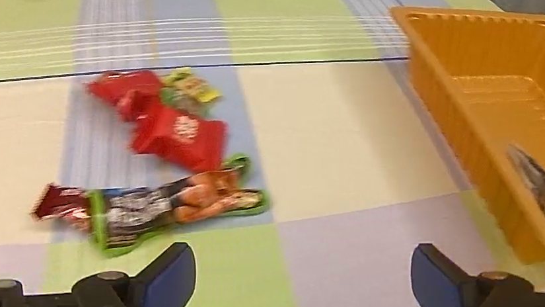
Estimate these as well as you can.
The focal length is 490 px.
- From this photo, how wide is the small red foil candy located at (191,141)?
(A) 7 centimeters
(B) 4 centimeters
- (B)
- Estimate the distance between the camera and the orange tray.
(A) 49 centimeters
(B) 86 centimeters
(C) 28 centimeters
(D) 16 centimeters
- (A)
